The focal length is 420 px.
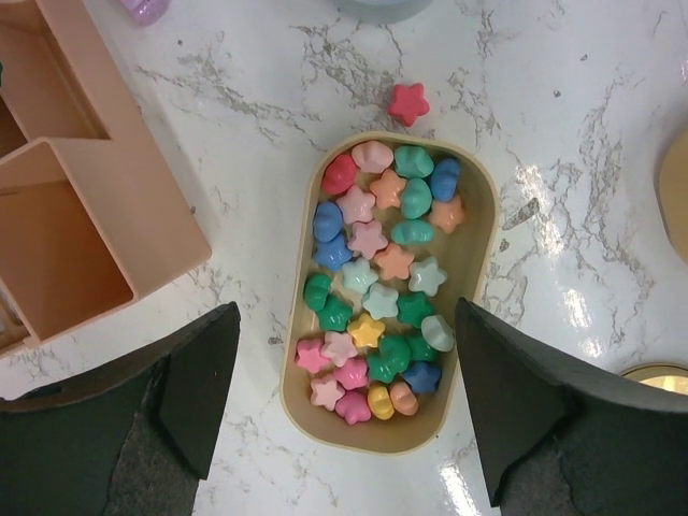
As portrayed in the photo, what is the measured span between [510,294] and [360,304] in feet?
0.317

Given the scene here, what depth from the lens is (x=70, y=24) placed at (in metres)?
0.233

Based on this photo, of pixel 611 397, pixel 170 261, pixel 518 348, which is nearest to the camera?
pixel 611 397

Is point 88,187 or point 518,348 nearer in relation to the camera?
point 518,348

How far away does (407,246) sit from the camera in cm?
25.9

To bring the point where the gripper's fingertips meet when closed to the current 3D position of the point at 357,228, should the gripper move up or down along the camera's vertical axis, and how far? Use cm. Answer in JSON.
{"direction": "up", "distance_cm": 3.7}

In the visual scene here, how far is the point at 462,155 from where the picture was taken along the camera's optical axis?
0.213 meters

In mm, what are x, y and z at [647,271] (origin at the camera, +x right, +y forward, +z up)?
(185, 260, -7)

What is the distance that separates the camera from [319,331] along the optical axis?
0.282 metres

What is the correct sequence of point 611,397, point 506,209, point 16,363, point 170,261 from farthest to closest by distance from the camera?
point 16,363, point 506,209, point 170,261, point 611,397

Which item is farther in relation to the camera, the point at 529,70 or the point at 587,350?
the point at 587,350

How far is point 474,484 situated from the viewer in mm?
309

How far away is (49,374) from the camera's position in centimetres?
32.1

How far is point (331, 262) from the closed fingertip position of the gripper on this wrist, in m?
0.112

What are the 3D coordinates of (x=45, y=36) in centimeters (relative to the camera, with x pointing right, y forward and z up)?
(-18.0, 24.7, 13.2)

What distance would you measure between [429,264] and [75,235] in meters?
0.217

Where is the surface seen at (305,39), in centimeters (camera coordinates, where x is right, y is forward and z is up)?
(-2.6, 24.7, 13.0)

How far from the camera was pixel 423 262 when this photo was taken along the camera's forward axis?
25.6 cm

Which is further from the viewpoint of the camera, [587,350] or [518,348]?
[587,350]

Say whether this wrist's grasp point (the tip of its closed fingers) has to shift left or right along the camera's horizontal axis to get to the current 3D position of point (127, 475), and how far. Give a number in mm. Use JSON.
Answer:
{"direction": "left", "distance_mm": 38}

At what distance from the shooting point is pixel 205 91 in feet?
0.850

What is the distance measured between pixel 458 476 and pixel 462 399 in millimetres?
64

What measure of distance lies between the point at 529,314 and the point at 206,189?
0.739 feet

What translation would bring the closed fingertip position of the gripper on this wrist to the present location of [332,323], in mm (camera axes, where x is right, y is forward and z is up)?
(-9, 120, -22)

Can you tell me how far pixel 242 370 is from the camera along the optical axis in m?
0.304

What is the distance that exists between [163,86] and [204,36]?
0.132 ft

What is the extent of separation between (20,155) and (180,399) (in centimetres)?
16.2
